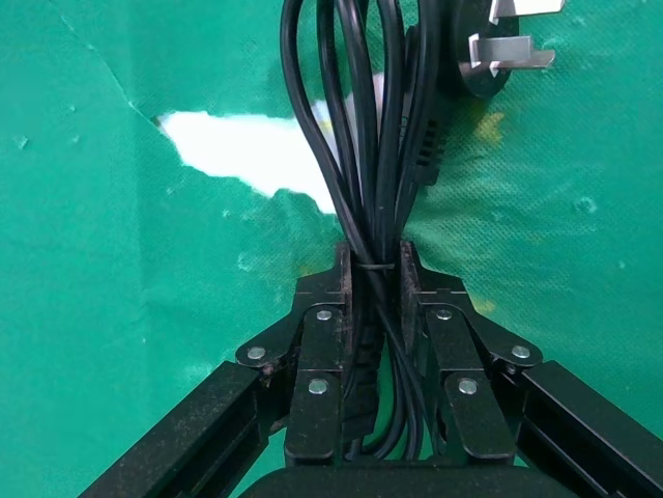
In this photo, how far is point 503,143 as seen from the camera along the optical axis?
0.164 meters

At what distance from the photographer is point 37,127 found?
0.218m

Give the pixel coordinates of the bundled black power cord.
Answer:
[366,125]

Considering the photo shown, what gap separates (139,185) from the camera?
20.7 cm

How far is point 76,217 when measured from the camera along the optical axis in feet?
0.719

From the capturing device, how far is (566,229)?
0.162 meters

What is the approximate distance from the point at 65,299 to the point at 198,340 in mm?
75

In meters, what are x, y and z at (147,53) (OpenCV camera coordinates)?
(-0.078, -0.083, 0.196)

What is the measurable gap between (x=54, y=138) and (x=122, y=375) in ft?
0.387

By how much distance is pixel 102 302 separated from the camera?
223mm

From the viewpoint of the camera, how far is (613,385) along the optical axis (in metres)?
0.166

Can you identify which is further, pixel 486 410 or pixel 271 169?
pixel 271 169

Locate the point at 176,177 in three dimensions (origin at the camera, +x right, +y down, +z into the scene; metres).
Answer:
(-0.068, -0.031, 0.200)

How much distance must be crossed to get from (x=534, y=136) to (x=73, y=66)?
0.200m

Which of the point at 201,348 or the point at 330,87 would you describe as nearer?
the point at 330,87

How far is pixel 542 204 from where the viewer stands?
0.163m

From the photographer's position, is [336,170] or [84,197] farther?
[84,197]

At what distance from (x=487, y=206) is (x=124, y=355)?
18.3cm
